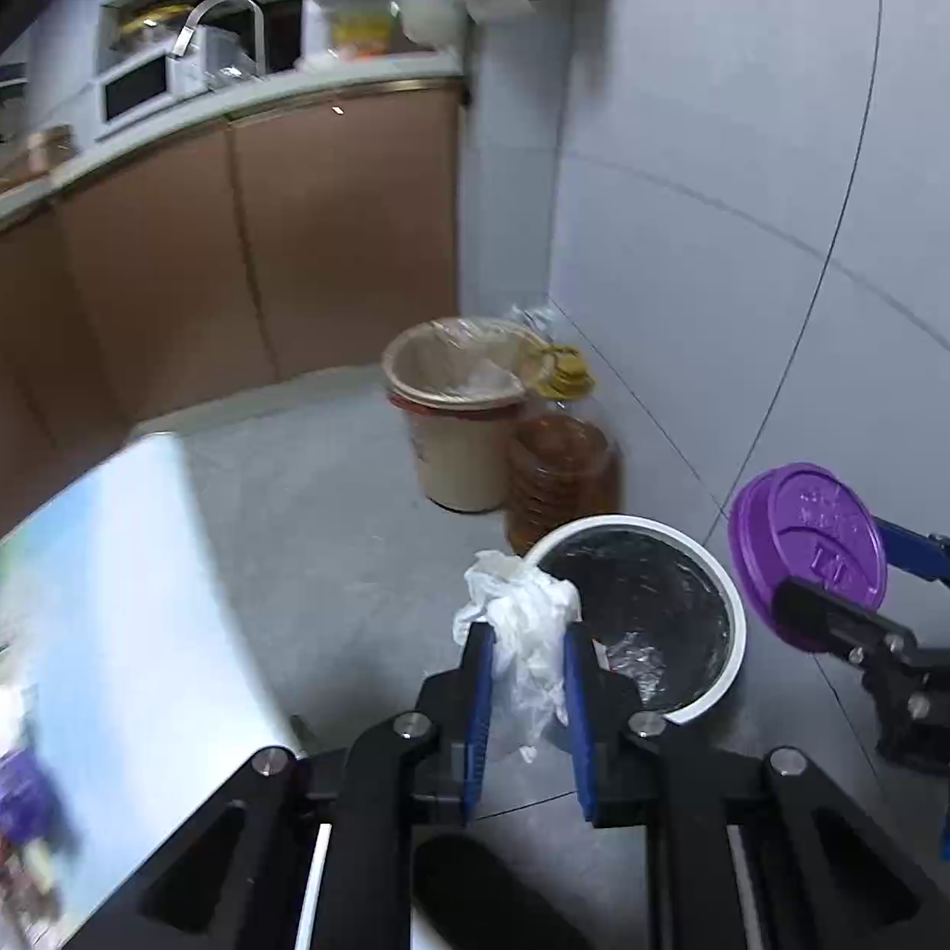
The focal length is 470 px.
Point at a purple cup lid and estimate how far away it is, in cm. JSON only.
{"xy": [796, 524], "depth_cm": 15.2}
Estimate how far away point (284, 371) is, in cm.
96.3
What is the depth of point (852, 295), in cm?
26.1
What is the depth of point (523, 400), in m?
0.658
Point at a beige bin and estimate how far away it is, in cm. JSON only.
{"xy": [458, 376], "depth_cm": 81.2}
